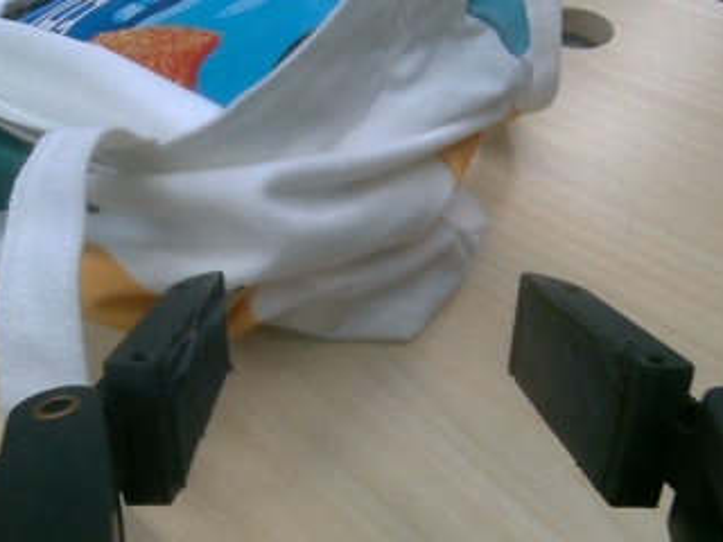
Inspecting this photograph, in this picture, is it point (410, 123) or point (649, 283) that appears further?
point (649, 283)

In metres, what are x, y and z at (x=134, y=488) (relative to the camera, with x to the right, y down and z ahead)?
(-0.032, 0.031, 0.068)

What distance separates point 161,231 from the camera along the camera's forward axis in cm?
13.7

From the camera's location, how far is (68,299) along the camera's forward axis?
0.099 m

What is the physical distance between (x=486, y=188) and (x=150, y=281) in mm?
180

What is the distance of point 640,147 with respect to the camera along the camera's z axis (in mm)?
274

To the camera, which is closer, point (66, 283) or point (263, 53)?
point (66, 283)

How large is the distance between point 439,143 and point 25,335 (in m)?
0.123

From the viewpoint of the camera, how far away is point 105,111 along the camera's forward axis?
0.152 metres

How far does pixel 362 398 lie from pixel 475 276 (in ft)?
0.252

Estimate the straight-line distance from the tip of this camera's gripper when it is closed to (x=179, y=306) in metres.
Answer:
0.045

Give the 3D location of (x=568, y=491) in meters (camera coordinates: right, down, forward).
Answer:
(0.072, 0.077, 0.176)

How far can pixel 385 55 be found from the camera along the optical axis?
144 millimetres

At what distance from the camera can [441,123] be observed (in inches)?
6.17

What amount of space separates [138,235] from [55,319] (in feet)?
0.155

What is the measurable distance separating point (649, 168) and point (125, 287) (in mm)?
259

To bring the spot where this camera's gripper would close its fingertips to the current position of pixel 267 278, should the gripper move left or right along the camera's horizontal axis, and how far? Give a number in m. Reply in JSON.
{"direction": "left", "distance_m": 0.027}

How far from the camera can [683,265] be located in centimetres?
23.1

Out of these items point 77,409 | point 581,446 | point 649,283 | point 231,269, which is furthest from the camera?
point 649,283

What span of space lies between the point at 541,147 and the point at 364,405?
17.3 cm

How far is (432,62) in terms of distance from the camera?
0.154 meters

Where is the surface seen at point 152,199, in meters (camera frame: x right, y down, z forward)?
(-0.056, -0.019, 0.128)

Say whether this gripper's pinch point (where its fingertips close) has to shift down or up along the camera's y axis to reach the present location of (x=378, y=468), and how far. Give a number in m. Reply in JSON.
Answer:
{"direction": "down", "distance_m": 0.065}

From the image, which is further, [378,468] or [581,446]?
[378,468]

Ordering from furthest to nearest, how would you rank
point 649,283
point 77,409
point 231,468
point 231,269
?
point 649,283 → point 231,468 → point 231,269 → point 77,409

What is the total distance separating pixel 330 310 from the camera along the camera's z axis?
19.0cm

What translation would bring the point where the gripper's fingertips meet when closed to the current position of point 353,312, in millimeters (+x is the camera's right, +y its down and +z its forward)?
(-4, 10, 82)
